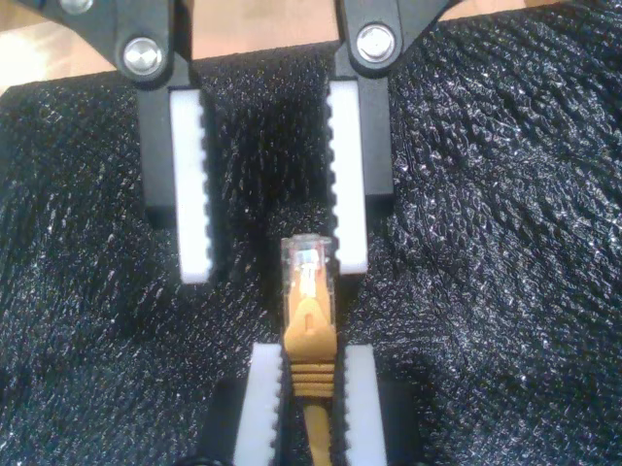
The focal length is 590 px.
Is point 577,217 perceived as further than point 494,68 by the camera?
No

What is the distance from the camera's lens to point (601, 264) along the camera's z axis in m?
0.353

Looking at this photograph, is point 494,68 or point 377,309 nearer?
point 377,309

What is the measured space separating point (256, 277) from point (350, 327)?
0.068 meters

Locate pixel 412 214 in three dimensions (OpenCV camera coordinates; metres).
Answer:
(0.060, -0.011, 0.378)

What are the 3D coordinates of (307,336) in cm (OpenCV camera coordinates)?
(-0.2, 2.2, 12.3)

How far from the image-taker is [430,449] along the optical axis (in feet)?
1.074

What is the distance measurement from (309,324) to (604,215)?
0.299 metres

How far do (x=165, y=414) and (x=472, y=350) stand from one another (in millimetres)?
195

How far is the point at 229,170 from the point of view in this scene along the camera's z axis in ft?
1.322

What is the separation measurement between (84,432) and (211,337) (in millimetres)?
92

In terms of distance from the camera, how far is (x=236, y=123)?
1.362 ft

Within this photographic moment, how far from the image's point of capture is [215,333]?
0.365m

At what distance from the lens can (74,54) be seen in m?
0.610

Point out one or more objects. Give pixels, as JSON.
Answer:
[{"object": "cable", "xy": [309, 362]}]

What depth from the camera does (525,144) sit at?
38.5cm

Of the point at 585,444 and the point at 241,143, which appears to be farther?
the point at 241,143

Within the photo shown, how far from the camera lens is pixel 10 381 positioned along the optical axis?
14.67 inches
